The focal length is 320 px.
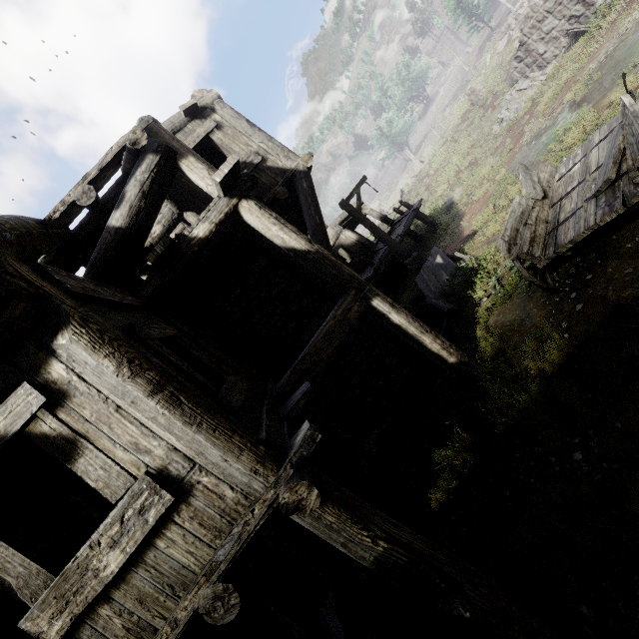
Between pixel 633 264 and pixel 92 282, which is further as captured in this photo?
pixel 633 264

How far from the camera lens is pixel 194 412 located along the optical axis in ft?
8.91

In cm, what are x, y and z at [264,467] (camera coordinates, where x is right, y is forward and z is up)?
(-48, 275, -127)

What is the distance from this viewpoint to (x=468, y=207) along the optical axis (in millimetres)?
14008

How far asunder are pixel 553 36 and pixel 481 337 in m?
15.8

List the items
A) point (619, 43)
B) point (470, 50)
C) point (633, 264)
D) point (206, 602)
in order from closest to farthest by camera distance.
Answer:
point (206, 602)
point (633, 264)
point (619, 43)
point (470, 50)

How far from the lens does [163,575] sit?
2645mm

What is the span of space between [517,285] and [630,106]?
127 inches

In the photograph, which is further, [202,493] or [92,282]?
[92,282]

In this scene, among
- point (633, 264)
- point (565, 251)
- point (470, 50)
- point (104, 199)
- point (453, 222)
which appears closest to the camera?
point (633, 264)

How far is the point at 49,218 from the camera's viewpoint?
4.62m

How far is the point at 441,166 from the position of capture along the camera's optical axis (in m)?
24.5

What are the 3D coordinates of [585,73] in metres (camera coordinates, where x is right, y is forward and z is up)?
(8.50, 10.21, 7.87)

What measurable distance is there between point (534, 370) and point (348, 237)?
1512cm

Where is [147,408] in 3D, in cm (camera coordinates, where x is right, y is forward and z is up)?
(-143, 265, -74)

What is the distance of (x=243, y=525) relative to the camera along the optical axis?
103 inches

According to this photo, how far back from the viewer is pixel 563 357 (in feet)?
14.7

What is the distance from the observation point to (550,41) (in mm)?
13773

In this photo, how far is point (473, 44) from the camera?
207ft

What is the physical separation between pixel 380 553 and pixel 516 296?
5.49 m

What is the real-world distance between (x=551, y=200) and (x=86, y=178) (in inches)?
304

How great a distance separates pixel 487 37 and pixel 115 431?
71.2 metres

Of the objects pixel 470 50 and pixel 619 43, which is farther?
pixel 470 50
